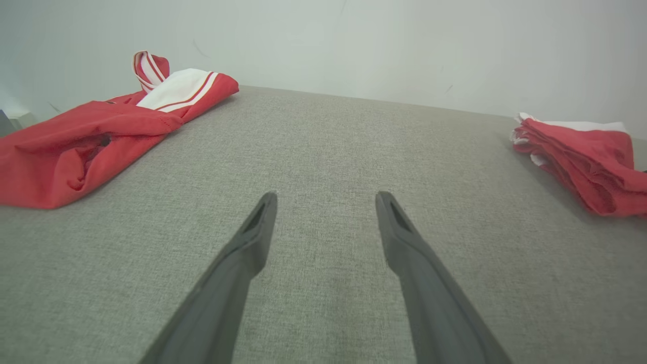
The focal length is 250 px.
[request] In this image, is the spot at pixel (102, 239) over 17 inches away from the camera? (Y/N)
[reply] N.
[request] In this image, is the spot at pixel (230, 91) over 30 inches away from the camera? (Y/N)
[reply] N.
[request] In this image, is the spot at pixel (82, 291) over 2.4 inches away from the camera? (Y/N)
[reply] Y.
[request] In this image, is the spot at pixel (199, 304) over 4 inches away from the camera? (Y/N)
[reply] N.
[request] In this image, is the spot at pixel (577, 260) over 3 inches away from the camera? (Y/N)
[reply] Y.
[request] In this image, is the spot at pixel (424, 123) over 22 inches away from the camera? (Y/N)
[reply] N.
